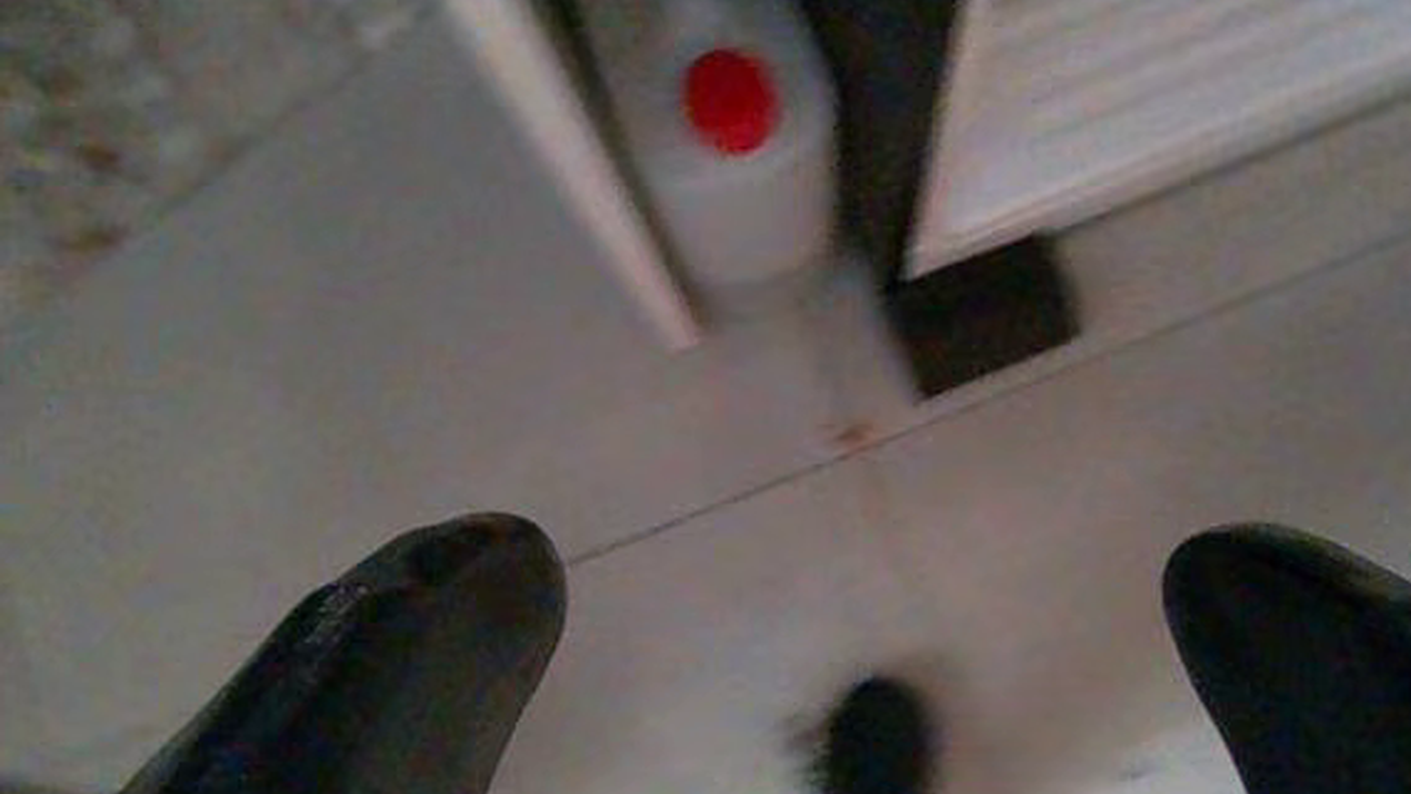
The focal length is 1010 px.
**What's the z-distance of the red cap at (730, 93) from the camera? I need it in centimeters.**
~39.8 centimeters

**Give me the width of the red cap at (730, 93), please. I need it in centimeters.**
~3.7 centimeters

